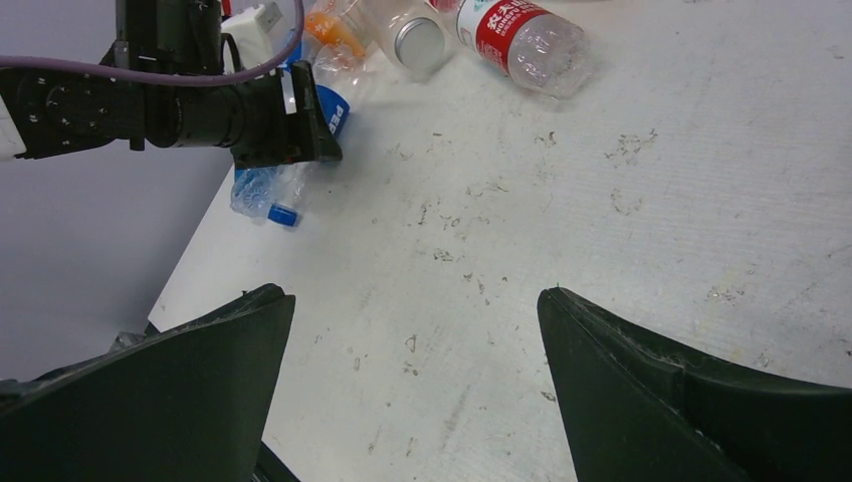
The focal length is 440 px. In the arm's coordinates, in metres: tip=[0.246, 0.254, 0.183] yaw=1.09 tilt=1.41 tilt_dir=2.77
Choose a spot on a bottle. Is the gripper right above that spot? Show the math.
Bottle: pixel (521, 37)
Going straight down, the gripper lands at: (574, 380)
Gap right in the image ≈ 0.021 m (measured parallel to the ground, though from here the point appears left of the landing spot)
Gap up in the image ≈ 0.257 m
Image right, in the arm's axes = (cos(yaw), sin(yaw)) = (cos(1.09), sin(1.09)) = (0.462, 0.887)
Image up, in the arm's axes = (-sin(yaw), cos(yaw)) = (-0.887, 0.462)
Move = gap right · image right + gap up · image up = 0.021 · (0.462, 0.887) + 0.257 · (-0.887, 0.462) = (-0.218, 0.137) m
New position = tip + move = (0.246, 0.254) + (-0.218, 0.137) = (0.028, 0.391) m
Length of the move = √((-0.218)² + 0.137²) = 0.257 m
Lined up (within 0.02 m)? 0.257 ≥ 0.02, so no
